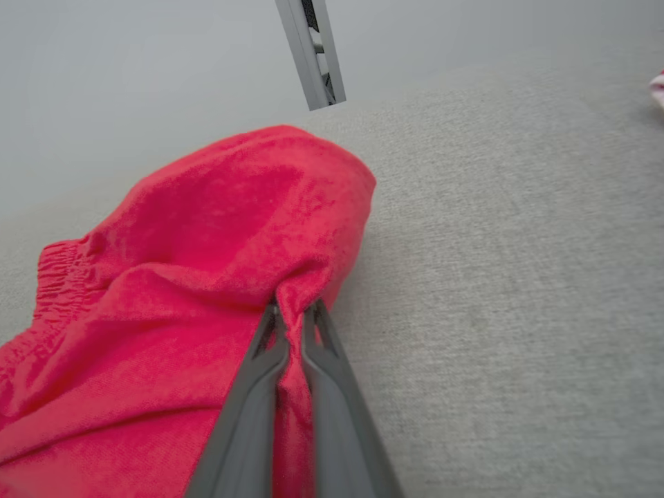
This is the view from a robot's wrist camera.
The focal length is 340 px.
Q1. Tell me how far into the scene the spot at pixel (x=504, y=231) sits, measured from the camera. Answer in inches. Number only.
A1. 6.0

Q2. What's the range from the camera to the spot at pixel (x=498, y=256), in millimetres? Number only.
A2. 144

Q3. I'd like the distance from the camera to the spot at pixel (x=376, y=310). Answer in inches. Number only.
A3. 5.4

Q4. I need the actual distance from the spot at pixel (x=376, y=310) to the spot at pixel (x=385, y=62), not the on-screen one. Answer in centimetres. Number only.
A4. 55.2

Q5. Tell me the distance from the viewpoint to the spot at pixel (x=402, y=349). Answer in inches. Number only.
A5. 4.9

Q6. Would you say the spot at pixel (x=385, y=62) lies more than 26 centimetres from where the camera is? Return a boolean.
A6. true

